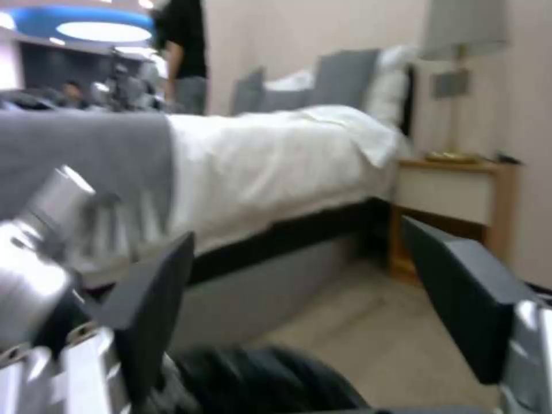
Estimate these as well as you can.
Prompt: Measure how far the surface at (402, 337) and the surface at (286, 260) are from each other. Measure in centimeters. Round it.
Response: About 45 cm apart.

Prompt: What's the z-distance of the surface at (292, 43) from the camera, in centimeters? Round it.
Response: Roughly 226 cm.

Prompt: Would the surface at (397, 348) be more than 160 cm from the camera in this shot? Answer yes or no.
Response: no

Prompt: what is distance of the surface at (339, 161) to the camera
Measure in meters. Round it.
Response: Looks like 1.09 m.

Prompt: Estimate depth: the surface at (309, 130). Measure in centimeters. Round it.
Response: It's 104 cm away.

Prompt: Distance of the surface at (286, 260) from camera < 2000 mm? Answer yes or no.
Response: yes

